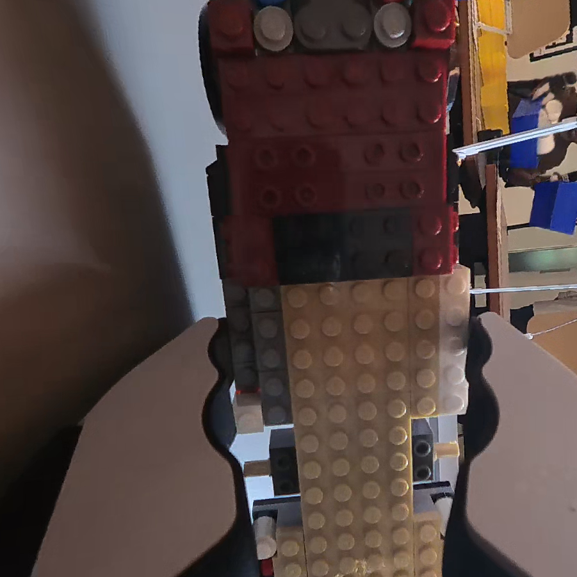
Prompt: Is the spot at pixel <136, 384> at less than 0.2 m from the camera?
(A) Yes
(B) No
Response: (A)

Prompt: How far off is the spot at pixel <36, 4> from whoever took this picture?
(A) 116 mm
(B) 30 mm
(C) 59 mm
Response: (A)

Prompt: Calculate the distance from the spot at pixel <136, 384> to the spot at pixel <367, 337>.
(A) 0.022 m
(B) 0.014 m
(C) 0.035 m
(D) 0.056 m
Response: (D)

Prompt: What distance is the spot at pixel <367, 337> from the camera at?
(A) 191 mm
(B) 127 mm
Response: (B)

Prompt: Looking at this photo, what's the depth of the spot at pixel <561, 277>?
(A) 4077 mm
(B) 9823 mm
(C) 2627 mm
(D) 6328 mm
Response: (A)

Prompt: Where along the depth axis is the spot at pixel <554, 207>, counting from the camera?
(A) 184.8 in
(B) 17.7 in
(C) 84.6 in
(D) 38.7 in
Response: (C)

